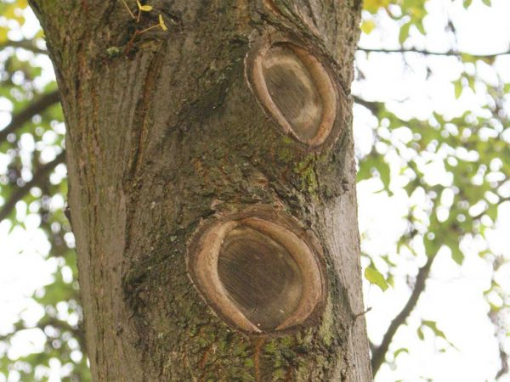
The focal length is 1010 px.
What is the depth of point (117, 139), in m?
1.27
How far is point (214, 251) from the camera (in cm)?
114.2
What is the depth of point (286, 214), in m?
1.18
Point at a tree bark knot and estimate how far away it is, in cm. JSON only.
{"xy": [258, 271], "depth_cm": 116.5}
